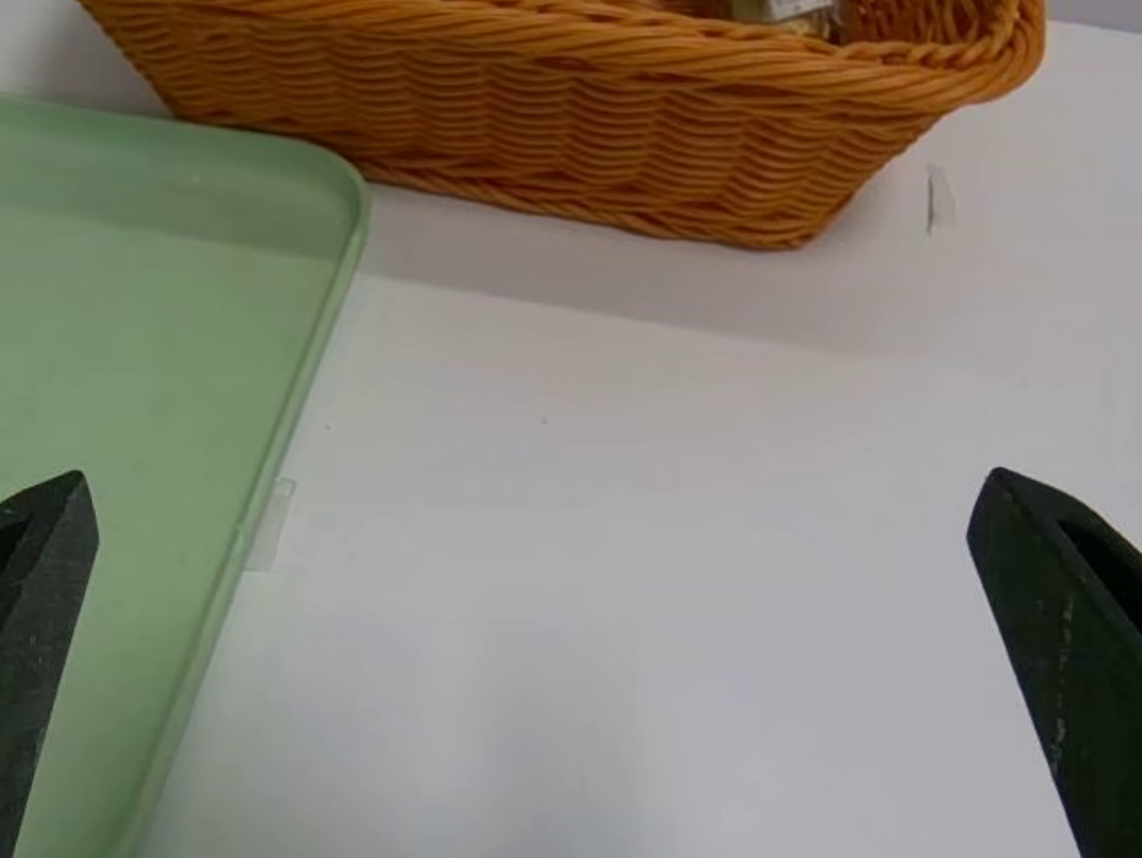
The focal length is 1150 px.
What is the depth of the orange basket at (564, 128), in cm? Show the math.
Actual size ≈ 25.8 cm
Edges: (147, 82), (1026, 82)
Size in pixels = 1026 - 147 = 879 px
Depth = focal length × actual size / size in pixels = 1150 × 25.8 / 879 = 33.8 cm
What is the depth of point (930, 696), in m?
0.286
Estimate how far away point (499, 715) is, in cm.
27.9
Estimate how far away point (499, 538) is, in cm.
31.0
